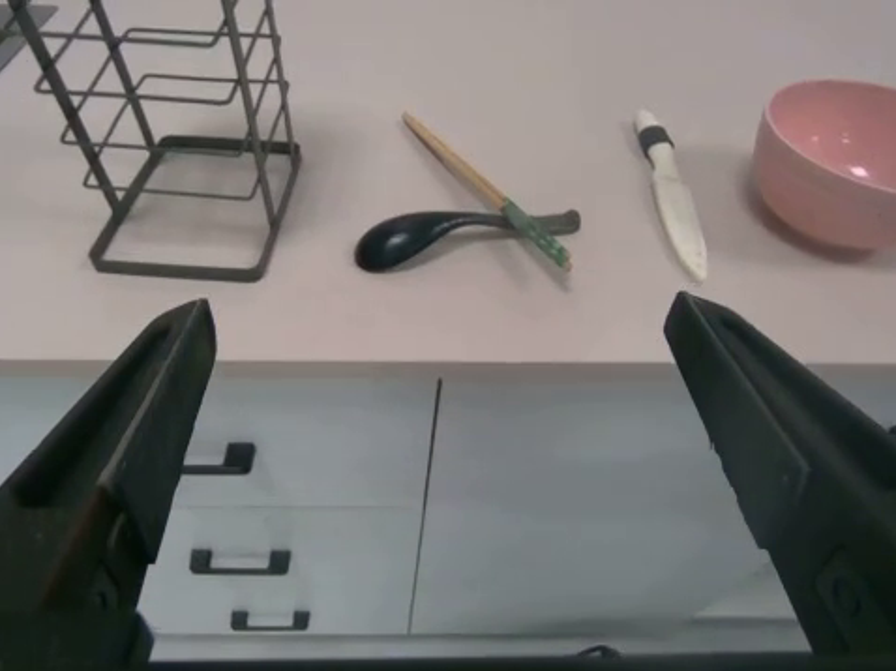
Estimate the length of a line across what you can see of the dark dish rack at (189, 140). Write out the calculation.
Actual size ≈ 18.9 cm
Endpoints: (60, 140), (293, 140)
Apparent size = 293 - 60 = 233 px
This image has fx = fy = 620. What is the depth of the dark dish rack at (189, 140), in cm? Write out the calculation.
Distance from the camera = focal length * actual size / apparent size = 620 * 18.9 / 233 = 50.3 cm
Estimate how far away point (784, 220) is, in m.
0.43
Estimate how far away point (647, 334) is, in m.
0.38
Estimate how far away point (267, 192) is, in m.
0.39
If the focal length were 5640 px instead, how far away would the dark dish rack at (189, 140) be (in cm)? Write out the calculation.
Distance from the camera = focal length * actual size / apparent size = 5640 * 18.9 / 233 = 457.5 cm
